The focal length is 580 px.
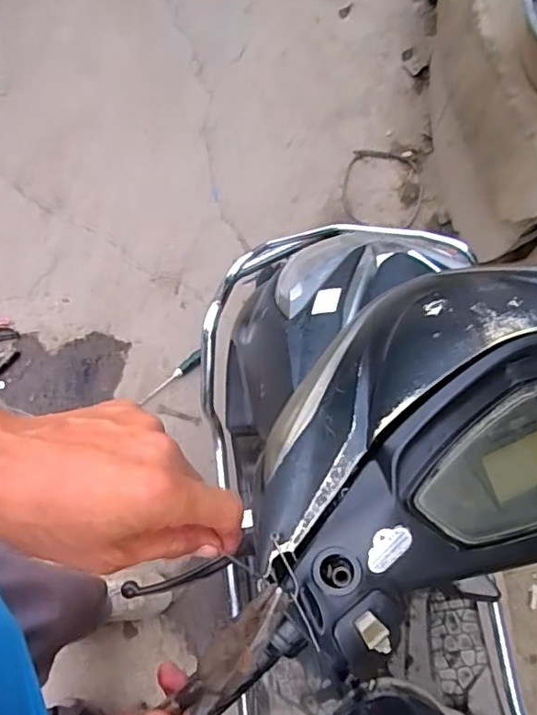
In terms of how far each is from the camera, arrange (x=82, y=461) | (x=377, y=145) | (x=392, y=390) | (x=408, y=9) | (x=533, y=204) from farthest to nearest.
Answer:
(x=408, y=9)
(x=377, y=145)
(x=533, y=204)
(x=392, y=390)
(x=82, y=461)

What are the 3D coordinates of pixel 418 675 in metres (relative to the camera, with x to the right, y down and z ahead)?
(0.252, 0.536, 0.946)

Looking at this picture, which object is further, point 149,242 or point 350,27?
point 350,27

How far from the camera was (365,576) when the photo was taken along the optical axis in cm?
39.0

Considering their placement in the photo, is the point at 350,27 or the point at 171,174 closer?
the point at 171,174

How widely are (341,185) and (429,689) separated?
53.59 inches

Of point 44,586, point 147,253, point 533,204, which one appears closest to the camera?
point 44,586

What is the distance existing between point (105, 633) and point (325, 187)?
4.395ft

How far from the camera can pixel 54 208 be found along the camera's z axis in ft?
5.290

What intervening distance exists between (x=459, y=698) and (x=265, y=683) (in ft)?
1.059

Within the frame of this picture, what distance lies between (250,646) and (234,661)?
0.013m

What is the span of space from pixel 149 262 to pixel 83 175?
0.381 m

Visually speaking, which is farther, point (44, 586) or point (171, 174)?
point (171, 174)

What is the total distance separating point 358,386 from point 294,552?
0.132 m

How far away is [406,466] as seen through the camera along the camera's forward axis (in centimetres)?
39.7

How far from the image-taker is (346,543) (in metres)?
0.397

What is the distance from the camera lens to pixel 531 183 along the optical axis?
4.156 ft

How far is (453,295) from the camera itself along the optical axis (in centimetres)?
45.8

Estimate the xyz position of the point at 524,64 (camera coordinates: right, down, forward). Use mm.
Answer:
(535, -607, 1266)

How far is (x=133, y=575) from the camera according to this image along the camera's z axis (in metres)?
1.306

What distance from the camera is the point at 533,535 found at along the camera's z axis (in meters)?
0.407

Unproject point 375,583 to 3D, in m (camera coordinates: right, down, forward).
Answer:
(0.074, 0.156, 0.390)

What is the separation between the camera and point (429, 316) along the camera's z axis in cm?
45.0
